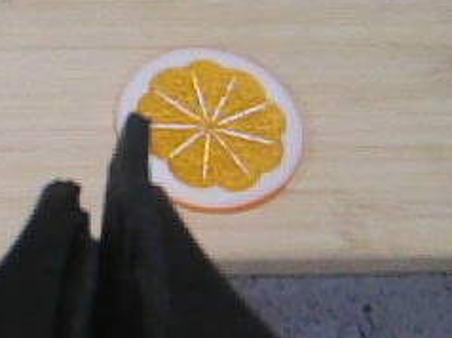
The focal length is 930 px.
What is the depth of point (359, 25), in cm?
31.6
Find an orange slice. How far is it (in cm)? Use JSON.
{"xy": [215, 130], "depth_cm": 28.6}
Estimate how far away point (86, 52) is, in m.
0.30
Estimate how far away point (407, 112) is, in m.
0.30
